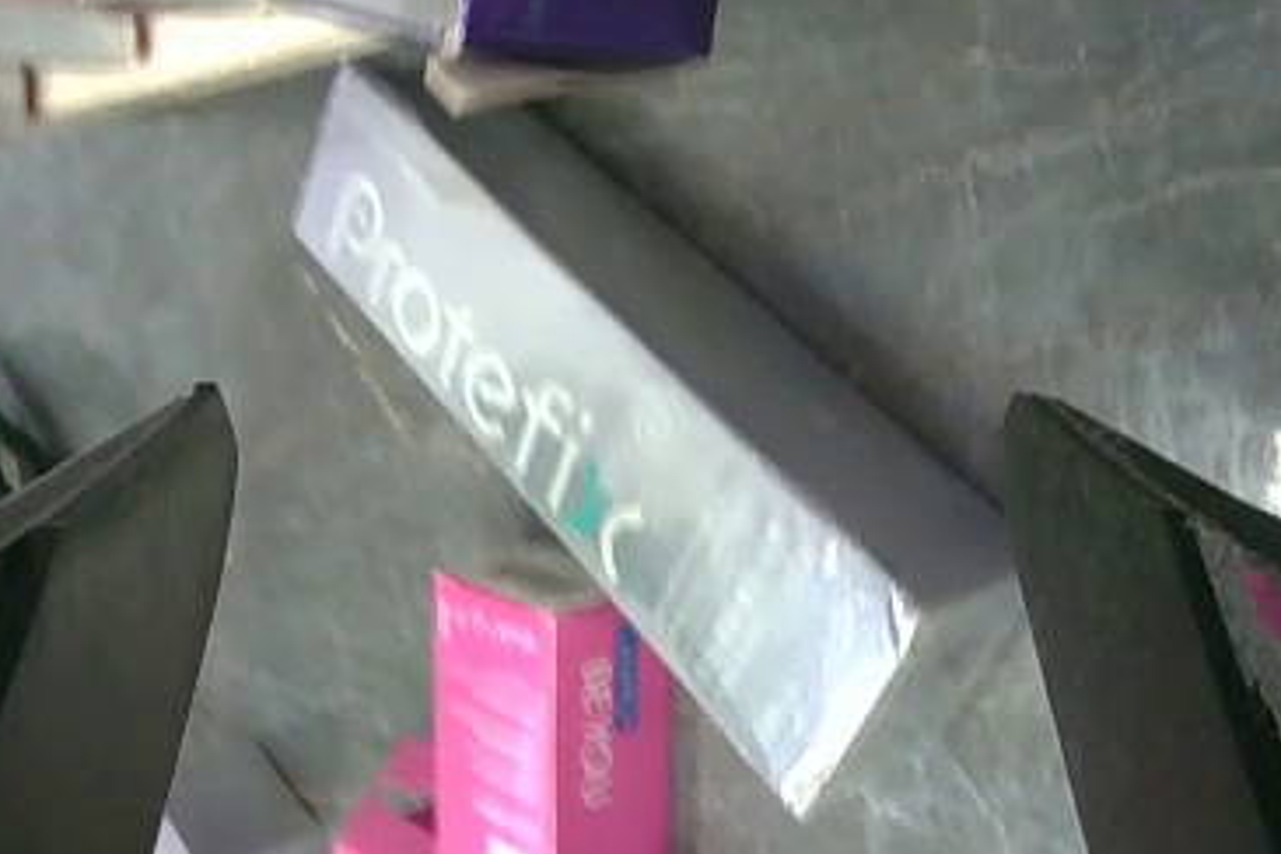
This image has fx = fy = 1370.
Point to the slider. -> I don't see any slider in this image.
